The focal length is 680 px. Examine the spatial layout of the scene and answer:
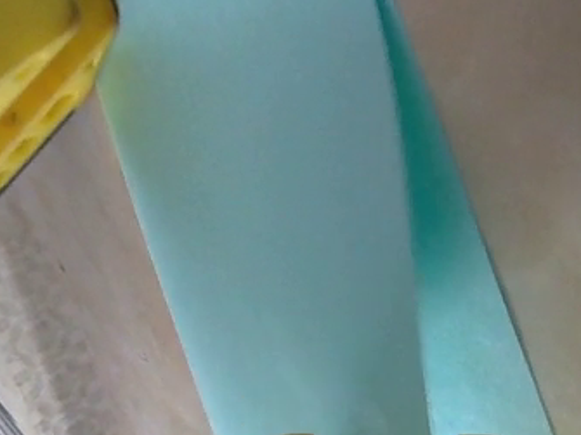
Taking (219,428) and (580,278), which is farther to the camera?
(219,428)

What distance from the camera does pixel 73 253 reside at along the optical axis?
24.3cm

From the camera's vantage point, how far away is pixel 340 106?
0.322 feet

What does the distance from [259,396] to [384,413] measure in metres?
0.050

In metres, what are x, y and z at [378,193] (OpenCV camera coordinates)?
(0.013, -0.004, 0.099)

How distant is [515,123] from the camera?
2.93 inches

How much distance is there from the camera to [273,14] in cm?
10.3

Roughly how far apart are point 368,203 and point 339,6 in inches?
1.13

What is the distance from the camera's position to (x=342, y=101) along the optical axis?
0.097m

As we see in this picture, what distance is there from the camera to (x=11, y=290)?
36.4cm

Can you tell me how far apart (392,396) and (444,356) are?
0.019 metres

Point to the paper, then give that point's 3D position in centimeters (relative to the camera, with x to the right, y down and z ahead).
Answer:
(264, 172), at (-0.4, -0.8, 12.2)

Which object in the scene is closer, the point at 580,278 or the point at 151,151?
the point at 580,278

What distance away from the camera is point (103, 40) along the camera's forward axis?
0.481ft

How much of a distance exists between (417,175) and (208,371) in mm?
110

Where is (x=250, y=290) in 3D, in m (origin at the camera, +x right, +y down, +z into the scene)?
(-0.008, 0.015, 0.145)

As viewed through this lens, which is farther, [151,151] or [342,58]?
[151,151]

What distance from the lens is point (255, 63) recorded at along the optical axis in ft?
0.364
